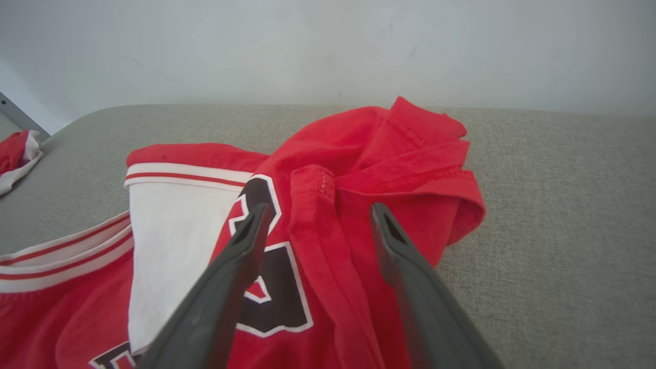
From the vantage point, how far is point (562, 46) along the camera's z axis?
291 millimetres

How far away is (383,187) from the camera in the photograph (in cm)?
13.9

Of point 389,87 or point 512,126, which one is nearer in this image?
point 512,126

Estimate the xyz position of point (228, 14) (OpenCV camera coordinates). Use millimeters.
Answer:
(-154, -257, 381)

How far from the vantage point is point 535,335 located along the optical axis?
110 millimetres

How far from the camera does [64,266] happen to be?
0.15 meters

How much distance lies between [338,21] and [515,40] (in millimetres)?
225

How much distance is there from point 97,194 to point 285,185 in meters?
0.19

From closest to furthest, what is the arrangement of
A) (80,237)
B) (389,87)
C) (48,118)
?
(80,237)
(389,87)
(48,118)

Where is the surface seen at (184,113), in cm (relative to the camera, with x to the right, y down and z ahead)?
(-16.8, -8.1, 29.1)

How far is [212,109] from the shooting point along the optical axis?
0.950 ft

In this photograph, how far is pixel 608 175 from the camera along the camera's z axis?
165 millimetres

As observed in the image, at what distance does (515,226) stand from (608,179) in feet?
0.28

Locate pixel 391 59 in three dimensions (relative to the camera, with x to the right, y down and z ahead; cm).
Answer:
(9.0, -17.8, 36.6)

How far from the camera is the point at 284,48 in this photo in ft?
1.30

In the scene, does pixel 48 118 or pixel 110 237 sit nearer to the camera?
pixel 110 237

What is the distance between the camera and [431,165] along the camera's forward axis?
0.452 feet

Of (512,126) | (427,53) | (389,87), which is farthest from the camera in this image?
(389,87)

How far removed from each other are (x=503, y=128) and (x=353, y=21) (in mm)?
243

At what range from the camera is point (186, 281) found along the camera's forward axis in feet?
0.46

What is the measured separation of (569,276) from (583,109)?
343 millimetres

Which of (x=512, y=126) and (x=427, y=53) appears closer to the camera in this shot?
(x=512, y=126)

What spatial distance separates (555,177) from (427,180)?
0.11 m
